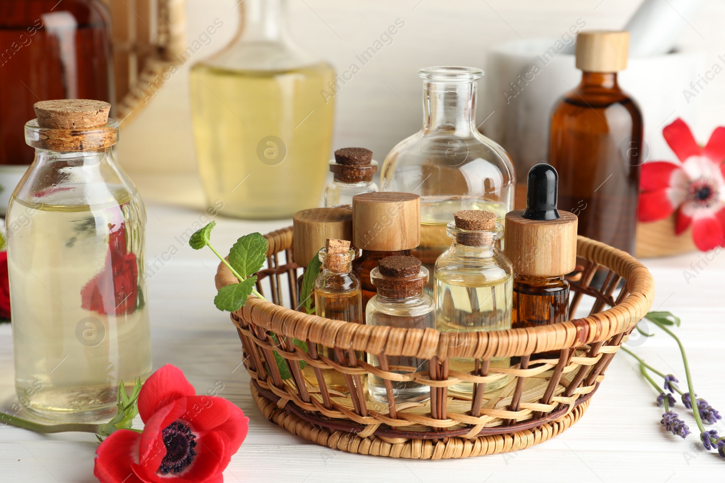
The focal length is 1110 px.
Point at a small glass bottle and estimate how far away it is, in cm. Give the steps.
Position in the image: (76, 266)
Edges: (74, 99), (80, 418)
Apparent size = sqrt((80 - 74)**2 + (418 - 99)**2) = 319 px
Real size ~ 16.2 cm
Distance from the camera = focal length * real size / apparent size = 1110 * 16.2 / 319 = 56.4 cm
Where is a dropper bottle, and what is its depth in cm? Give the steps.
Position in the image: (542, 253)
Edges: (543, 163), (554, 356)
Apparent size = sqrt((554 - 543)**2 + (356 - 163)**2) = 193 px
Real size ~ 9.9 cm
Distance from the camera = focal length * real size / apparent size = 1110 * 9.9 / 193 = 56.9 cm
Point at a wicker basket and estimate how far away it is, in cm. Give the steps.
Position in the image: (444, 413)
Edges: (252, 376), (611, 358)
Apparent size = sqrt((611 - 252)**2 + (376 - 358)**2) = 359 px
Real size ~ 17.4 cm
Distance from the camera = focal length * real size / apparent size = 1110 * 17.4 / 359 = 53.8 cm
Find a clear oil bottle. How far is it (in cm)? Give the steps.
Position in the image: (474, 287)
Edges: (471, 392), (473, 210)
Apparent size = sqrt((473 - 471)**2 + (392 - 210)**2) = 182 px
Real size ~ 9.3 cm
Distance from the camera = focal length * real size / apparent size = 1110 * 9.3 / 182 = 56.7 cm
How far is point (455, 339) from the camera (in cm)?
49.5
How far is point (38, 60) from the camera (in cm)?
84.2
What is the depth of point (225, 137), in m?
0.889
